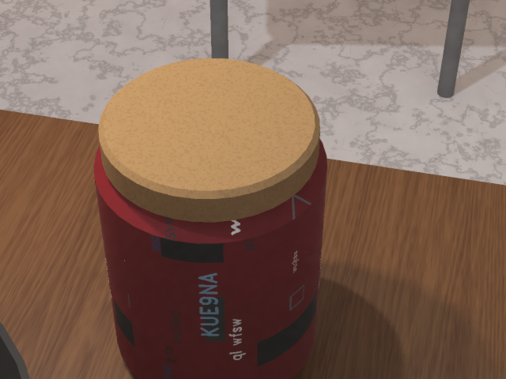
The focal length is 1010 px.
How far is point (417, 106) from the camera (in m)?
1.68
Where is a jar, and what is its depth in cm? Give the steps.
Position in the image: (212, 220)
Edge pixels: (100, 218), (323, 218)
Size in the image = 323 - 100 = 223 px
Physical size ≈ 8.4 cm
Distance from the camera = focal length · physical size / size in the image = 1010 · 8.4 / 223 = 38.0 cm
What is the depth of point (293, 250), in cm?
37.2
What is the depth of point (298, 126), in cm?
36.8
